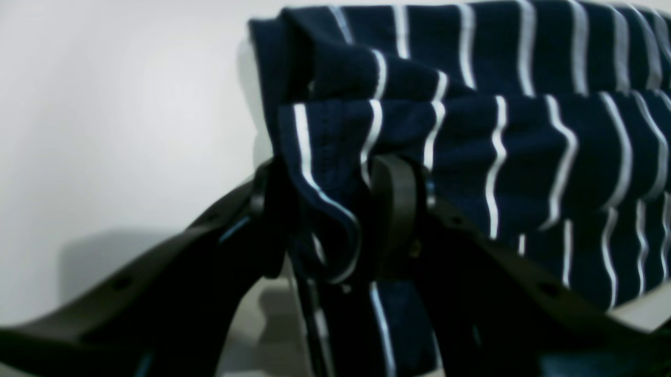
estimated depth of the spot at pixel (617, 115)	156 millimeters
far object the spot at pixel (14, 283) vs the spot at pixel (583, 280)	the spot at pixel (583, 280)
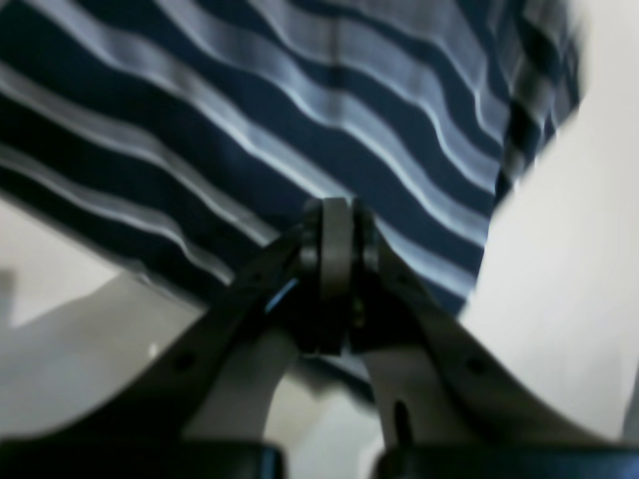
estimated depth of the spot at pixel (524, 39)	269 millimeters
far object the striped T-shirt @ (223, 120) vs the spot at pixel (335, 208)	the striped T-shirt @ (223, 120)
